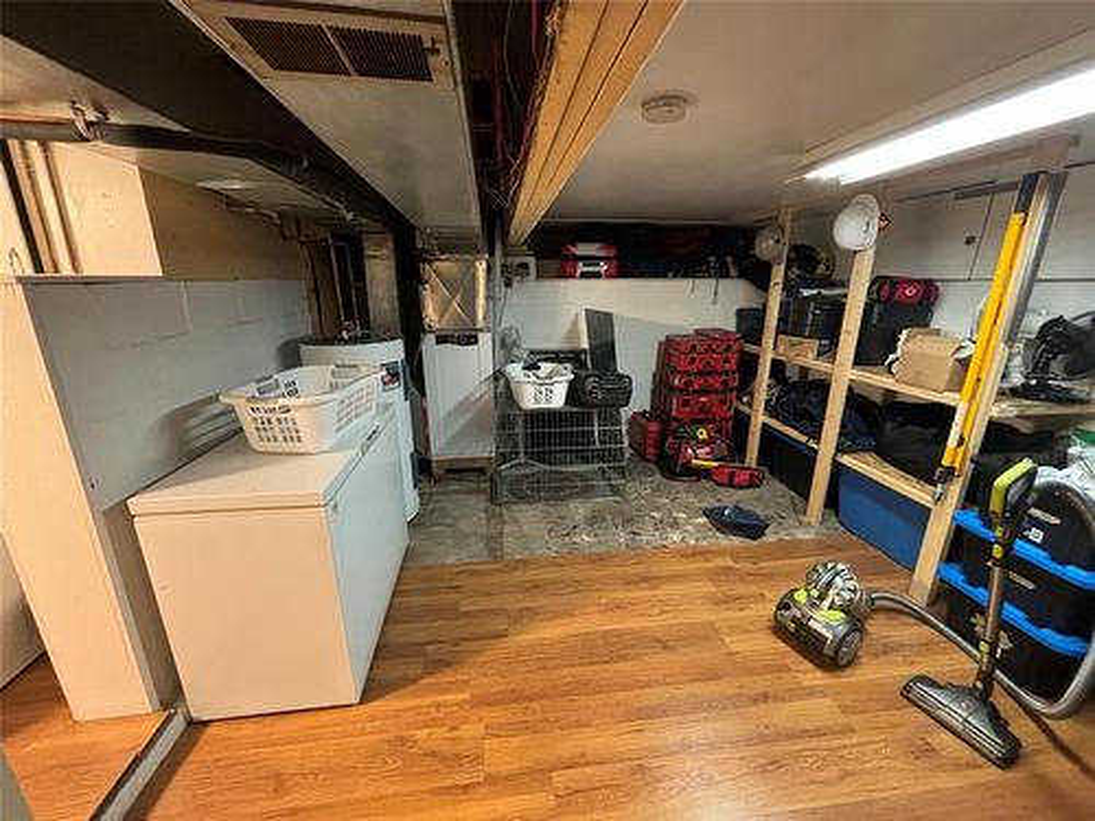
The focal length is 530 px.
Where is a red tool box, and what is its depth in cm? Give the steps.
Position in the image: (697, 379)
Endpoints: (655, 377), (736, 382)
Size in the image = sqrt((736 - 655)^2 + (382 - 377)^2) = 81 px
Real size: about 56.3 cm
Distance = focal length * real size / size in the image = 530 * 56.3 / 81 = 368.4 cm
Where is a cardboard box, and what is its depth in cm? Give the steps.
Position in the image: (931, 360)
Endpoints: (901, 353), (964, 366)
Size in the image = sqrt((964 - 901)^2 + (366 - 353)^2) = 64 px
Real size: about 29.5 cm
Distance = focal length * real size / size in the image = 530 * 29.5 / 64 = 244.3 cm
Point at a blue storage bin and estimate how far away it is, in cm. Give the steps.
Position in the image: (881, 517)
Endpoints: (839, 480), (918, 550)
Size in the image = sqrt((918 - 839)^2 + (550 - 480)^2) = 106 px
Real size: about 54.7 cm
Distance = focal length * real size / size in the image = 530 * 54.7 / 106 = 273.5 cm
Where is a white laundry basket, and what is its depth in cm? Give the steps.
Position in the image: (305, 406)
Endpoints: (239, 421), (377, 392)
Size in the image = sqrt((377 - 239)^2 + (421 - 392)^2) = 141 px
Real size: about 52.5 cm
Distance = focal length * real size / size in the image = 530 * 52.5 / 141 = 197.3 cm
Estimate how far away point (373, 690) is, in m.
2.015
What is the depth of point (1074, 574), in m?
1.826
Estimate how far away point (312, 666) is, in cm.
188.0
